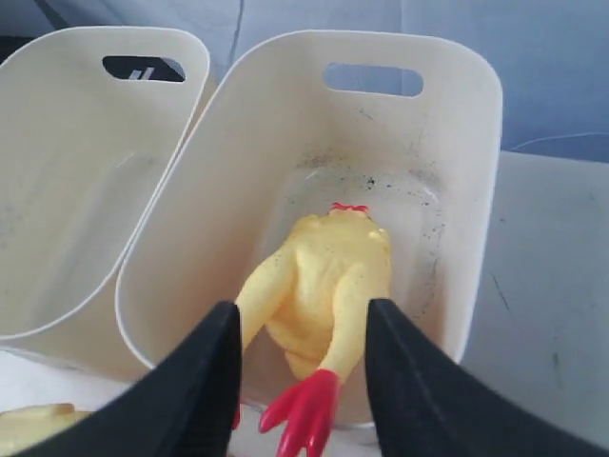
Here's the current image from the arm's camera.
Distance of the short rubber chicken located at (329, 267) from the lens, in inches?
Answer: 11
